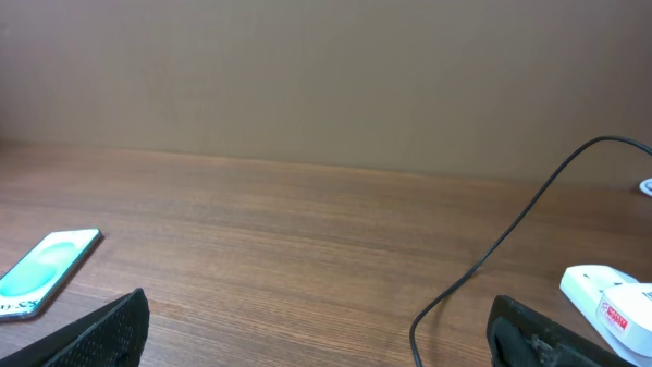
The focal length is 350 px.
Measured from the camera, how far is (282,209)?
0.507 meters

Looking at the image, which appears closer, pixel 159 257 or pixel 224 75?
pixel 159 257

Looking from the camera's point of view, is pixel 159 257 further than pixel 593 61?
No

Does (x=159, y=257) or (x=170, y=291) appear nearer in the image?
(x=170, y=291)

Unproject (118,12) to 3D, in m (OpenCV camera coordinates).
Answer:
(-0.372, -0.306, 0.618)

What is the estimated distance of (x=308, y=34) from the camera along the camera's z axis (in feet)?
1.834

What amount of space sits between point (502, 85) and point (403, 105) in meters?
0.146

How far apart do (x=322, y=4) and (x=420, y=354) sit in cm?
48.6

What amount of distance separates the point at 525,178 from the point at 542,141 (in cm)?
6.5

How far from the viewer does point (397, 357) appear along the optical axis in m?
0.289

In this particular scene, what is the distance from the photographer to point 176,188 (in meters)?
0.576

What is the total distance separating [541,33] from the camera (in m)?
0.485

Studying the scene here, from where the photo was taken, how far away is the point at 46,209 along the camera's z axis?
52.0 cm

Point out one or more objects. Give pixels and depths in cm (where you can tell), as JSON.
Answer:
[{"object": "socket", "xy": [590, 279], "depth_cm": 32.9}, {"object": "phone", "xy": [34, 272], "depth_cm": 37.9}, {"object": "cable", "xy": [494, 246]}]

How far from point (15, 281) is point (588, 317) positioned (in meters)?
0.569

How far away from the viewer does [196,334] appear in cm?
31.2

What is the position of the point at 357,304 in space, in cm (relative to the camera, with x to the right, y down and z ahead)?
(3.0, 11.7, 34.2)

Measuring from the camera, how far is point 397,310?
33.4 cm
